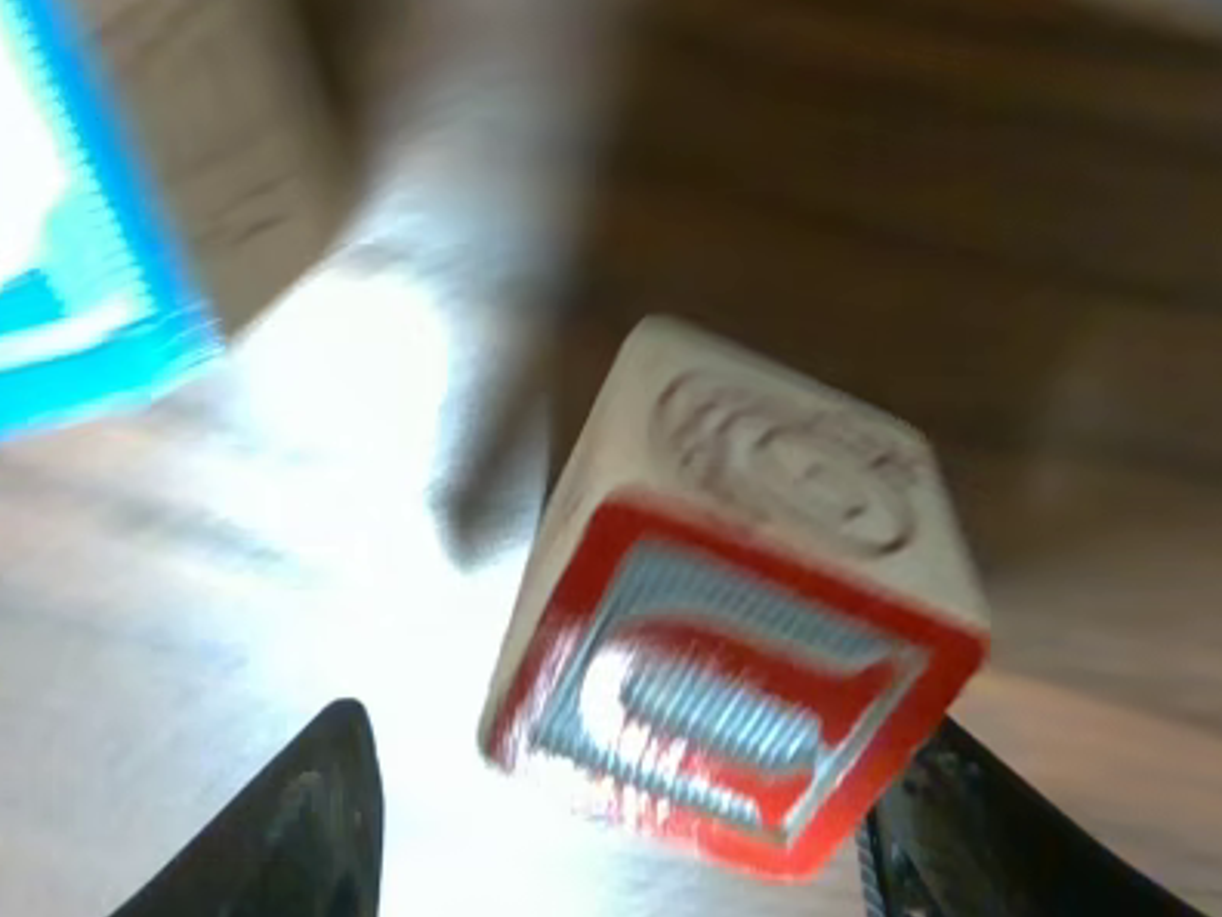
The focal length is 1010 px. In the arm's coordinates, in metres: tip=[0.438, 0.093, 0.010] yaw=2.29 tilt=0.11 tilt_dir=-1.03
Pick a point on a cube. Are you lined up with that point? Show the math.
Cube: at (742, 653)
Where the gripper would land: (604, 646)
Gap right in the picture ≈ 0.013 m
Gap up in the picture ≈ 0.025 m
Picture right, in the arm's axes = (cos(yaw), sin(yaw)) = (cos(2.29), sin(2.29)) = (-0.659, 0.752)
Picture up, in the arm's axes = (-sin(yaw), cos(yaw)) = (-0.752, -0.659)
Move = gap right · picture right + gap up · picture up = 0.013 · (-0.659, 0.752) + 0.025 · (-0.752, -0.659) = (-0.027, -0.007) m
New position = tip + move = (0.438, 0.093) + (-0.027, -0.007) = (0.411, 0.086) m
Length of the move = √((-0.027)² + (-0.007)²) = 0.028 m
Lined up (within 0.02 m)? 0.028 ≥ 0.02, so no
